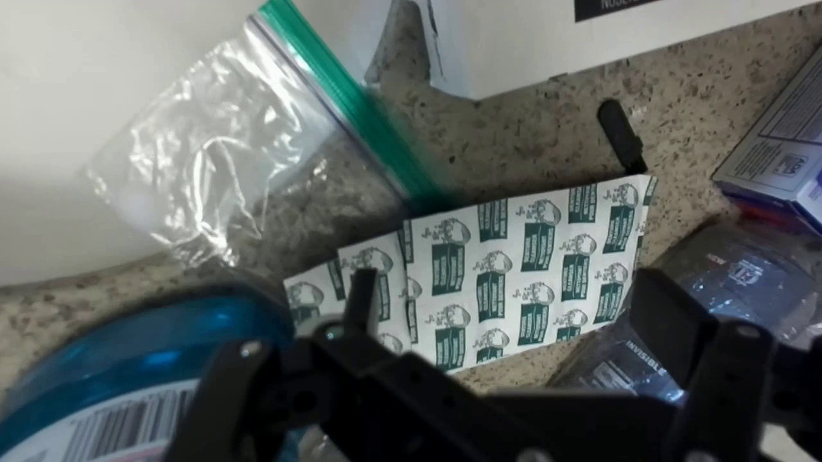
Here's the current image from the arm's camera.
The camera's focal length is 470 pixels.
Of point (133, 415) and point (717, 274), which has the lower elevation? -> It's point (717, 274).
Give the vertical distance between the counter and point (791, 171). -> Its height is 0.038 metres.
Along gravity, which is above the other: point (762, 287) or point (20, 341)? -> It's point (762, 287).
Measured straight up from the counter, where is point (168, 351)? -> It's 0.039 metres up.
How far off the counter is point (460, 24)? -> It's 0.040 metres up.
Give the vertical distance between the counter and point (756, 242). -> Its height is 0.032 metres.
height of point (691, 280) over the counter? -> It's 0.023 metres up.
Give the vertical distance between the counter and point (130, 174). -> Its height is 0.000 metres.
